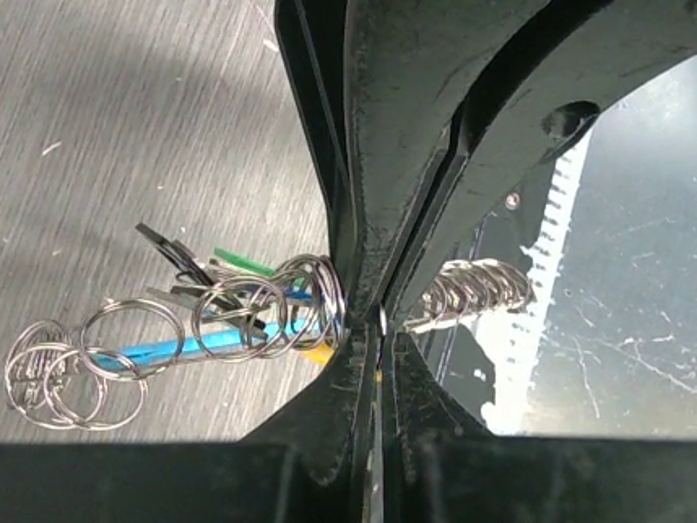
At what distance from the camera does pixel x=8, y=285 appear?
I'd say 29.8 cm.
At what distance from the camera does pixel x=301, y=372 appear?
I'd say 35.3 cm.
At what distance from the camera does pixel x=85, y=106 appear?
I'd say 31.3 cm.
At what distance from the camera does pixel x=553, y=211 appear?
I'd say 42.4 cm.
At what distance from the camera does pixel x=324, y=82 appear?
I'd say 12.6 cm.
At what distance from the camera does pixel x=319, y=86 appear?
I'd say 13.0 cm.
